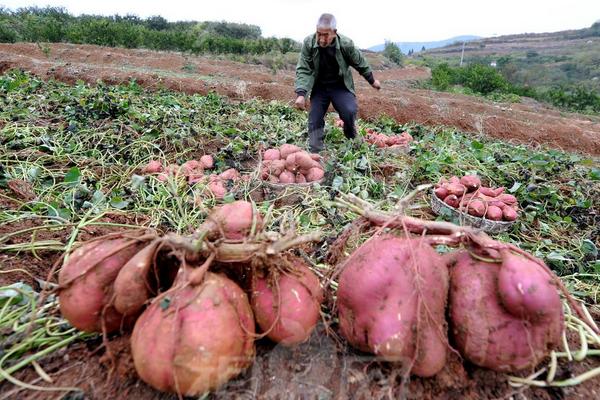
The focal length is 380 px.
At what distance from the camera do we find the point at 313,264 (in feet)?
5.49

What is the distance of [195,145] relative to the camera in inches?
169

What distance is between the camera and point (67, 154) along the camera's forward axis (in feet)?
11.5

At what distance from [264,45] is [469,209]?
94.5 ft

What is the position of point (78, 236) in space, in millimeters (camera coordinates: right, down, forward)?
(-1268, 209, 2162)

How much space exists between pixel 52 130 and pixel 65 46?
754 inches

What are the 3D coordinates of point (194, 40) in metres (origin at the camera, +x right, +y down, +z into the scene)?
(-7.14, -10.80, 25.58)

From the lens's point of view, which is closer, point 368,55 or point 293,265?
point 293,265

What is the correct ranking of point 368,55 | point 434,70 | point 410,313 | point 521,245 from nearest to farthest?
1. point 410,313
2. point 521,245
3. point 434,70
4. point 368,55

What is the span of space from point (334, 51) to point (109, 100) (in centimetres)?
298

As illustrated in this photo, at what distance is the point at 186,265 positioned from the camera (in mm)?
1271

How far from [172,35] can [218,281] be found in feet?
93.2

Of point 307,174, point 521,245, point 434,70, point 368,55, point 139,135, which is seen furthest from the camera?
point 368,55

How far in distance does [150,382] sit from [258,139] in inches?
144

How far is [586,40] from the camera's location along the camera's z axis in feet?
185

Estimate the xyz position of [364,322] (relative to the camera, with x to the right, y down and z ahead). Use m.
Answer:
(0.22, 0.42, 1.30)

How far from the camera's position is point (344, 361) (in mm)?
1381

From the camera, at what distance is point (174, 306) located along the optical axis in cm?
116

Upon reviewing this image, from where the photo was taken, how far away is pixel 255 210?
146 cm

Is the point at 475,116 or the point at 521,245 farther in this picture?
the point at 475,116

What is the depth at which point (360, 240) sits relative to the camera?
7.77 feet

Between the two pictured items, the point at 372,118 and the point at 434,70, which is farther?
the point at 434,70

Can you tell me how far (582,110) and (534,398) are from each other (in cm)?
2222
